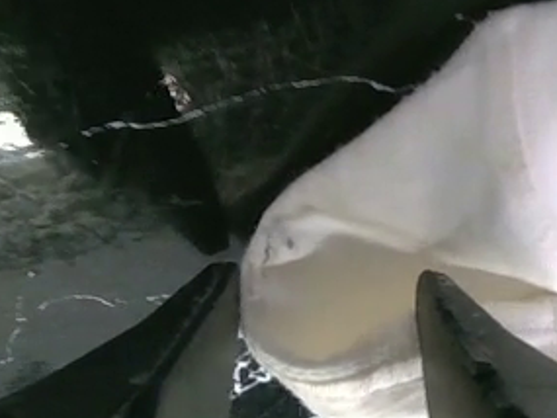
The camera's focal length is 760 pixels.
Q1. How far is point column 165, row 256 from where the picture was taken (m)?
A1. 0.151 m

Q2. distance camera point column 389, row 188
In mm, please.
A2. 135 mm

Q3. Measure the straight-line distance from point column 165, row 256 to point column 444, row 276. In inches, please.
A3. 2.1 in

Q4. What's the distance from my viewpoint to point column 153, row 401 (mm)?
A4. 83 mm

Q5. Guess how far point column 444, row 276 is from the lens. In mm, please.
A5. 136 mm

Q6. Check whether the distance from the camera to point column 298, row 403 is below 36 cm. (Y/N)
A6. Y

